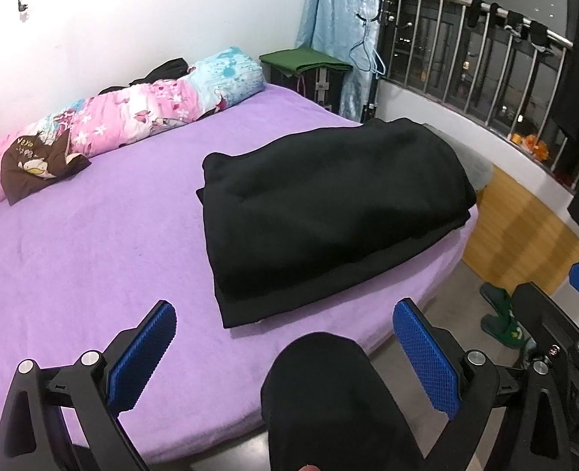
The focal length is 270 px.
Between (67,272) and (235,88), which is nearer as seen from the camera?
(67,272)

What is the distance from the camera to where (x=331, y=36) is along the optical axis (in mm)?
1205

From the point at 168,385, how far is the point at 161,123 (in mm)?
979

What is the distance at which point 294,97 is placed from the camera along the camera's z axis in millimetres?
1098

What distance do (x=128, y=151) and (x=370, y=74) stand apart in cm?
116.1

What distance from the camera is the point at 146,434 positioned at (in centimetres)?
27.9

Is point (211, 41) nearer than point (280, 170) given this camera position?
No

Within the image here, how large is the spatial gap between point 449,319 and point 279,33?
1.83 meters

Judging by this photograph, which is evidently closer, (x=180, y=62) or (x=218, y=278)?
(x=218, y=278)

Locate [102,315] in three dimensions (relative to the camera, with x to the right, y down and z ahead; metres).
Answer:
(-0.360, 0.157, 0.404)

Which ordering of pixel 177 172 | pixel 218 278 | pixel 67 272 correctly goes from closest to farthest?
pixel 218 278
pixel 67 272
pixel 177 172

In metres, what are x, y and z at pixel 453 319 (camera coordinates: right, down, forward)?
(0.667, 0.342, 0.895)

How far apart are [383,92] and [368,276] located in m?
1.26

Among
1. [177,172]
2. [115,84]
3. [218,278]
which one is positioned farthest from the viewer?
[115,84]

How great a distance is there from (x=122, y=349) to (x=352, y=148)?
0.46 meters

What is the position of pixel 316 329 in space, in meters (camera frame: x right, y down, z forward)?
(0.045, 0.157, 0.426)

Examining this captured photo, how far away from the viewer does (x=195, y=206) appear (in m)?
0.63

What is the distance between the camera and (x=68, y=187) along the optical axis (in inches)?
27.66

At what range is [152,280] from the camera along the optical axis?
47.7 cm

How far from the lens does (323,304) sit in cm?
46.0

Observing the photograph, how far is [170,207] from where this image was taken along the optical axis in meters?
0.63

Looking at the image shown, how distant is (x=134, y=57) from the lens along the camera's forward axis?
99.6cm

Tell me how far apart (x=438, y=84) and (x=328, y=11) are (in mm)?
750
